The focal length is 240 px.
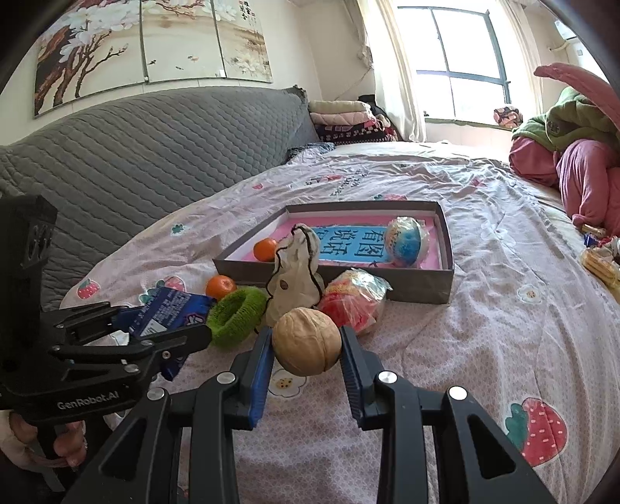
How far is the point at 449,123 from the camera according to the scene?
2000mm

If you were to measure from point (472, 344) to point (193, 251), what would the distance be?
492 mm

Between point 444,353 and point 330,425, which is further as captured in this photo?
point 444,353

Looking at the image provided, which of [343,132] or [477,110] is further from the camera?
[477,110]

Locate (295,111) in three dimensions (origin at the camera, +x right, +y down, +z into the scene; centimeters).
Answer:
(-9.6, -122.0, 151.4)

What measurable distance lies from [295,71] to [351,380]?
2724 mm

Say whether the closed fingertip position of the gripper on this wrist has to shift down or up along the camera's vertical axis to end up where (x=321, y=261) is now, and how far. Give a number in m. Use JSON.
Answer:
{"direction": "up", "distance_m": 0.050}

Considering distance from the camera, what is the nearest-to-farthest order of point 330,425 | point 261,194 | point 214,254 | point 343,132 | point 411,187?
point 330,425, point 214,254, point 411,187, point 261,194, point 343,132

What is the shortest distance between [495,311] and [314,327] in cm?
20.5

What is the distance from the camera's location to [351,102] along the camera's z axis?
1595mm

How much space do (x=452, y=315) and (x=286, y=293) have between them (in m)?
0.15

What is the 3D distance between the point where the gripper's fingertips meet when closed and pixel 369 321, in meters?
0.05

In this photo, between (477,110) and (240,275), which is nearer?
(240,275)

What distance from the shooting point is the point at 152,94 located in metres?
0.64

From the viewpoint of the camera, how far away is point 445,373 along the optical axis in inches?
5.67

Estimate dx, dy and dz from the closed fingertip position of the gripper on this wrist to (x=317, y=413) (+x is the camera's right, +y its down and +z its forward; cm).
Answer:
(0.6, 6.4, 1.9)

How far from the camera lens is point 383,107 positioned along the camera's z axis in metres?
2.08

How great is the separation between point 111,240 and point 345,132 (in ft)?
6.07

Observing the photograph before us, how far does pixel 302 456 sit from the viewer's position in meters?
0.12

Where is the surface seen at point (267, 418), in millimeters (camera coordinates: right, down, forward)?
(-29, 108, 149)

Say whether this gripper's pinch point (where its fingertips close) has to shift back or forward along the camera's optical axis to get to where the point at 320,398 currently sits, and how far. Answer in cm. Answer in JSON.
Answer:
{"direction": "forward", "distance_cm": 2.9}

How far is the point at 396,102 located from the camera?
77.97 inches

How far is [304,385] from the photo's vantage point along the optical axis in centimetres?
17.0

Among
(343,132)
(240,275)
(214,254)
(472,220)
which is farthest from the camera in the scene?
(343,132)

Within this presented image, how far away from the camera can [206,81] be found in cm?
102.0

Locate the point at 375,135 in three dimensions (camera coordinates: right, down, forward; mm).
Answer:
(566, -1135, 1693)

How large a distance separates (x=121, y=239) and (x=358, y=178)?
783 millimetres
